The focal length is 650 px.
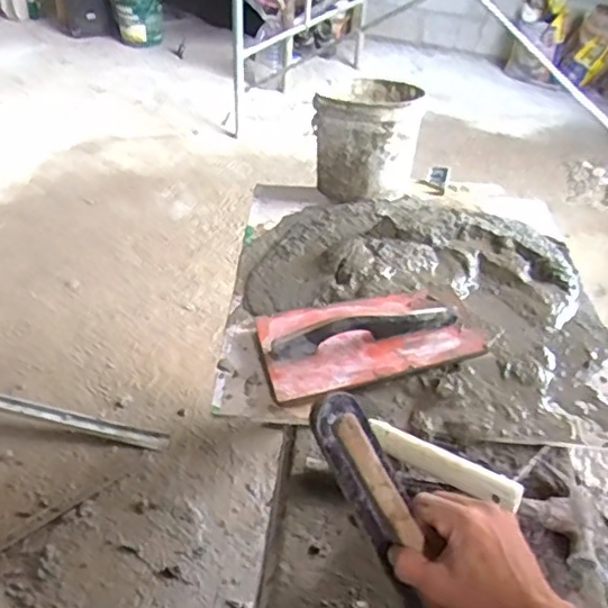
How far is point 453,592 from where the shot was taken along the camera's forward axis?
0.449 meters

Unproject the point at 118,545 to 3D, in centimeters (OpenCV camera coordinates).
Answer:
(-45.2, 58.9, 156.2)

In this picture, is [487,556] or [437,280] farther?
[437,280]

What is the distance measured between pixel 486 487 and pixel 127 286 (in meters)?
1.820

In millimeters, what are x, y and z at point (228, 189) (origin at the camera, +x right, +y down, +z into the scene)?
(-341, -517, 2917)

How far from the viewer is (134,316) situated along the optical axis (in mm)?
2197

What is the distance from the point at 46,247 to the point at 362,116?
1.753 m

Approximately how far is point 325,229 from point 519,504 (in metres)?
0.559

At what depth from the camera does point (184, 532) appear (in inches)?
62.99

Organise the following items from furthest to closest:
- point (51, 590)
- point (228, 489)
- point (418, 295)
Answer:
point (228, 489), point (51, 590), point (418, 295)

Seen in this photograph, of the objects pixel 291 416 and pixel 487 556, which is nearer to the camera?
pixel 487 556

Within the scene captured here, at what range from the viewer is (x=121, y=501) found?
5.426 ft

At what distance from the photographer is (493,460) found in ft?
2.675

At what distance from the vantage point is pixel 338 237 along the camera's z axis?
1.081m

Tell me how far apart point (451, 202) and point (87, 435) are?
1.163 m

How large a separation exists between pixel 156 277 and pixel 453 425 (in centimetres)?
170.0

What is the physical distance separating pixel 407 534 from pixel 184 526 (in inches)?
49.28

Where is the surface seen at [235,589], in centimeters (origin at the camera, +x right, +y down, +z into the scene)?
(-15.9, 65.9, 149.0)

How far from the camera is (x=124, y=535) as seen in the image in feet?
5.191

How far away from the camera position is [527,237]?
44.24 inches

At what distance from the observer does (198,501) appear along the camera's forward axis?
1.668m

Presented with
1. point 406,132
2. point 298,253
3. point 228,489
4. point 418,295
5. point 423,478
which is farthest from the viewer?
point 228,489

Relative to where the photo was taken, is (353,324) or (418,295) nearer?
(353,324)
